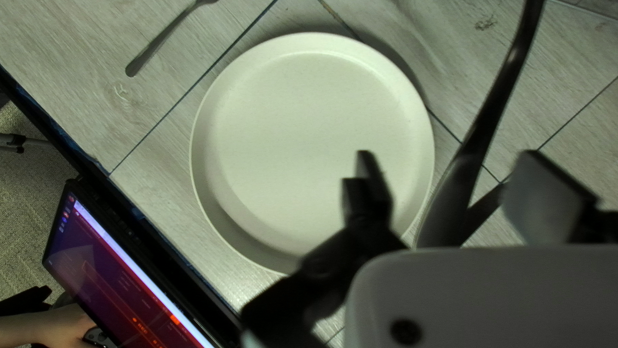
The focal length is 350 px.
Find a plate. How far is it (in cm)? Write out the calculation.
Location: (312, 99)
Endpoints: (193, 186), (424, 106)
Size in pixels = √((424 − 193)² + (186 − 106)²) = 244 px
Physical size ≈ 25.3 cm
Distance = focal length × physical size / size in pixels = 350 × 25.3 / 244 = 36.3 cm
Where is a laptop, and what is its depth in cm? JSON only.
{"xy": [142, 318], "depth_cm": 43.2}
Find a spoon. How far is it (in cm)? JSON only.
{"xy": [134, 67], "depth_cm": 39.1}
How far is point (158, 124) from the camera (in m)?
0.394
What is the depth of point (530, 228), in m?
0.142
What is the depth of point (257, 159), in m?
0.384
